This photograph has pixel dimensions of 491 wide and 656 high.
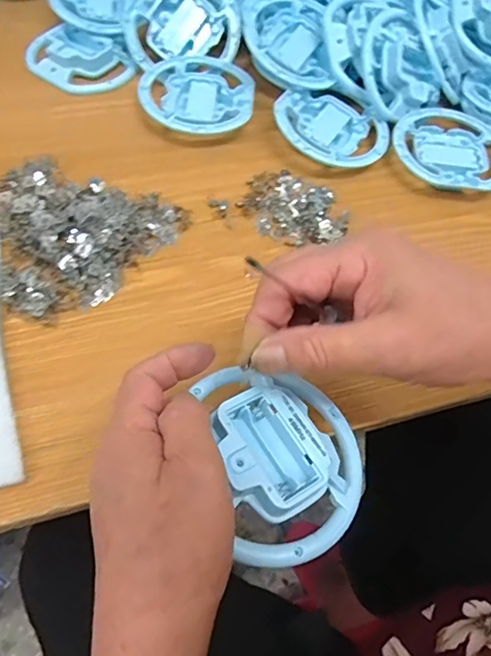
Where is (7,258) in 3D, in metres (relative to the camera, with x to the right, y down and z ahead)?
(-0.170, -0.049, 0.356)

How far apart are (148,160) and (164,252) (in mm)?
112

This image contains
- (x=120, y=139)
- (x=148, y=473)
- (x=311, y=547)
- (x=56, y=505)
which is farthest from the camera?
(x=120, y=139)

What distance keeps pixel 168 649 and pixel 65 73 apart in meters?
0.480

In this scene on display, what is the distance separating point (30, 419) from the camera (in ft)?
1.008

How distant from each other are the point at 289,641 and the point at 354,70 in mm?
485

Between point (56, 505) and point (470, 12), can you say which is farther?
point (470, 12)

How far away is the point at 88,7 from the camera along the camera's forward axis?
49.5 cm

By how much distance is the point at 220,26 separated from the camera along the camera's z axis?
1.600 feet

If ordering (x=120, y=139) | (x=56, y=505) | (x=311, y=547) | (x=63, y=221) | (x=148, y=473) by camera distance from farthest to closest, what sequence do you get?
(x=120, y=139) → (x=63, y=221) → (x=56, y=505) → (x=311, y=547) → (x=148, y=473)

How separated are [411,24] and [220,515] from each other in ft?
1.557

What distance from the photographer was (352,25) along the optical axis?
455 millimetres

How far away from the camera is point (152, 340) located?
0.345 meters

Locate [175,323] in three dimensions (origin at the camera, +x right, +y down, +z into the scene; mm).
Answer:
(-50, -3, 353)

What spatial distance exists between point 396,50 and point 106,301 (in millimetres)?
336

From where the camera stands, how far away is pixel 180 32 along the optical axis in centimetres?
48.8

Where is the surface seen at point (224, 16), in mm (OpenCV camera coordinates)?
(-20, -302, 484)

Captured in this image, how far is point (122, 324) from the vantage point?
0.348 m

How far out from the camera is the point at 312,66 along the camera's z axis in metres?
0.473

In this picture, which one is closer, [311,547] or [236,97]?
[311,547]

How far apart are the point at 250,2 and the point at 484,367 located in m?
0.436

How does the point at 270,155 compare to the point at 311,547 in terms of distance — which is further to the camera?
the point at 270,155

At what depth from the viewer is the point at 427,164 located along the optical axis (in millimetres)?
447
